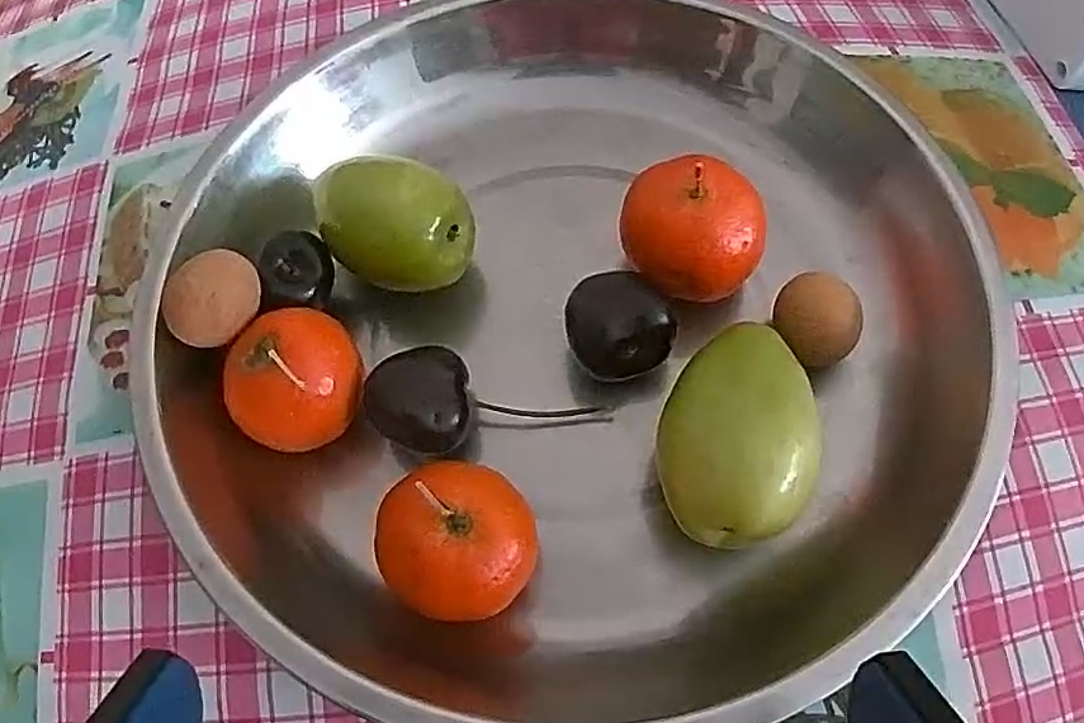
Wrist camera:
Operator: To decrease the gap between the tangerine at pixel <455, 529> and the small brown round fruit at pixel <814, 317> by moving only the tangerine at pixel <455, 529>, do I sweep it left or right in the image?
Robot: Right
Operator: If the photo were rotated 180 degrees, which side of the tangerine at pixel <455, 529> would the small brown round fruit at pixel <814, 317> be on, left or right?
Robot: Left
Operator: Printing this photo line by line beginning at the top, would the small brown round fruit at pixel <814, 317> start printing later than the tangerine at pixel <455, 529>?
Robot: No
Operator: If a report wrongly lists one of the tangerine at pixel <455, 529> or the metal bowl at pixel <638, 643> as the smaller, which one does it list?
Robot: The metal bowl
